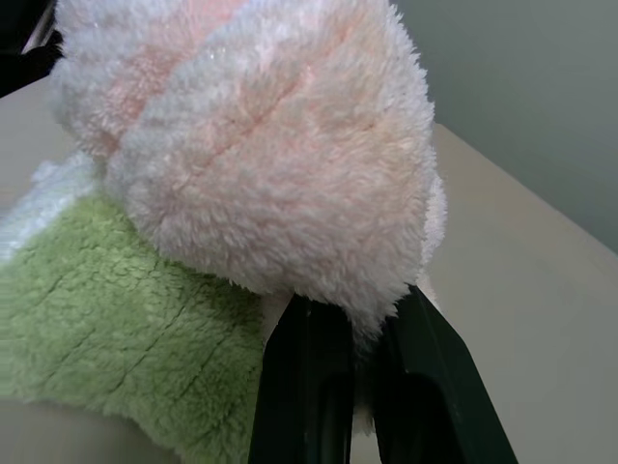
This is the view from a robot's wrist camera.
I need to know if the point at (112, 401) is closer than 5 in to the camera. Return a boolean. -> true
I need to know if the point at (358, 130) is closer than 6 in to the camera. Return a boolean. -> true
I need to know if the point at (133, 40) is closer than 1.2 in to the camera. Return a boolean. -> false
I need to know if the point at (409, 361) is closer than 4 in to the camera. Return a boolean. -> true
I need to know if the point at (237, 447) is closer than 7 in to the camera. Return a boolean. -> true
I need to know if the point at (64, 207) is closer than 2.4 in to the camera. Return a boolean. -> false
